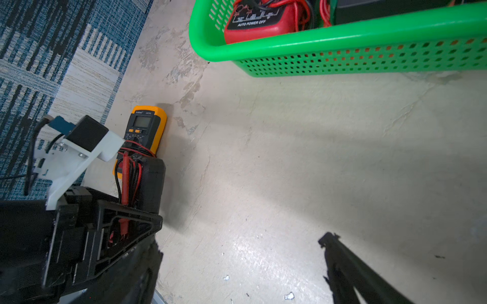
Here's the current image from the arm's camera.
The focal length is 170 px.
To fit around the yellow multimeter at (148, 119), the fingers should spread 8 centimeters.
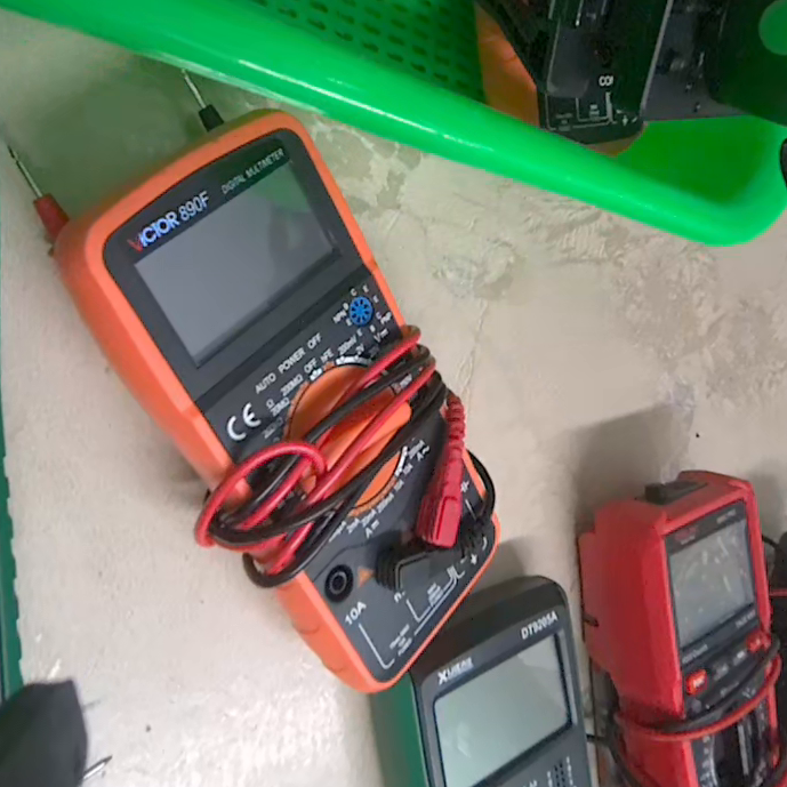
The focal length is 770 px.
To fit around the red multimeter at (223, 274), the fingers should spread 7 centimeters.
